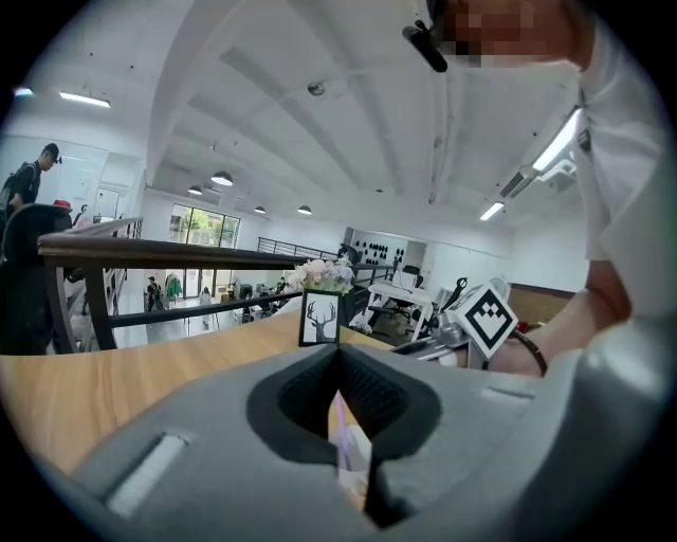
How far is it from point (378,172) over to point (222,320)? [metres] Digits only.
7.68
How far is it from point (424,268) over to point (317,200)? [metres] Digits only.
5.01
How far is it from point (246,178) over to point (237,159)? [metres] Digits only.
1.28
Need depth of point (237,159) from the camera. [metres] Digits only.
4.14
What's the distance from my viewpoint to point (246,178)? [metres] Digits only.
5.38
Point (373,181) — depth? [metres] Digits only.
4.99
